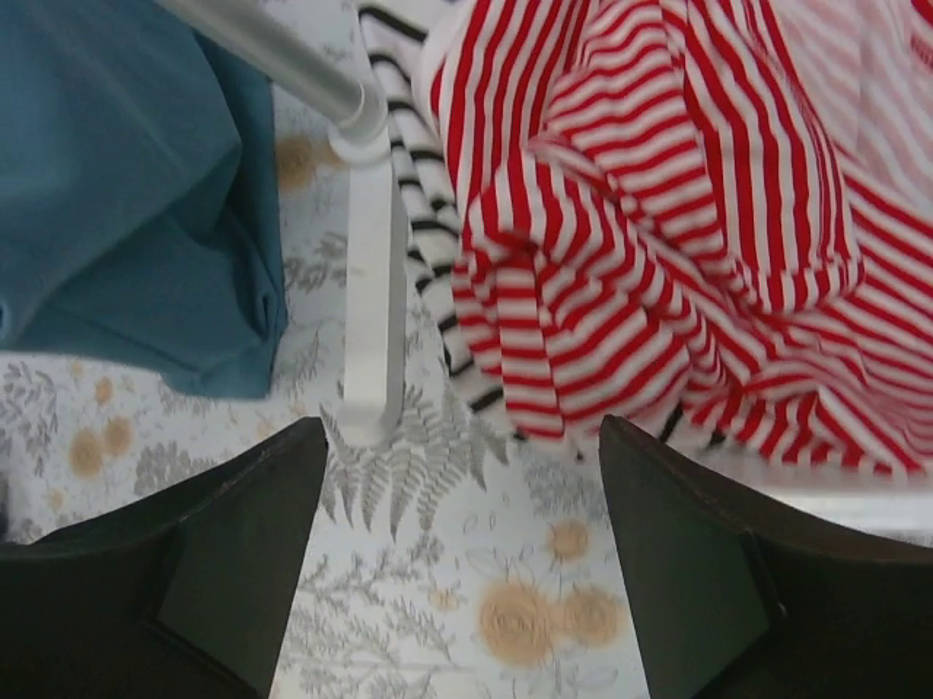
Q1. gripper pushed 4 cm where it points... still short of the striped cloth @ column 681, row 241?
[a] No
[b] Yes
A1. [b] Yes

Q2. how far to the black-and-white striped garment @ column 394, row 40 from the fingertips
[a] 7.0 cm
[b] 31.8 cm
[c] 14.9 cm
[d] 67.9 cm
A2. [c] 14.9 cm

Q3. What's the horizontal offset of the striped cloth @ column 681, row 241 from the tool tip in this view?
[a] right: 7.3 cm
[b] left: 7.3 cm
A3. [a] right: 7.3 cm

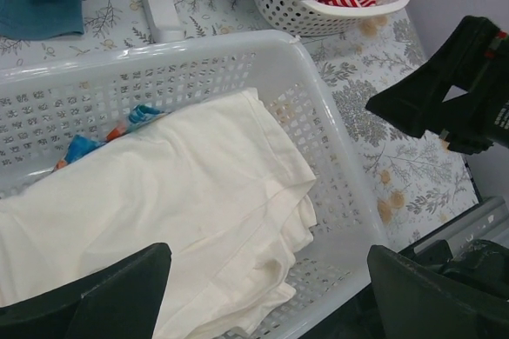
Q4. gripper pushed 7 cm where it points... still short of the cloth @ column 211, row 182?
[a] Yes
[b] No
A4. [a] Yes

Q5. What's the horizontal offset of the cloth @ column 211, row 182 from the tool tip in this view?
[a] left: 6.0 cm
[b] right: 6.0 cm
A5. [a] left: 6.0 cm

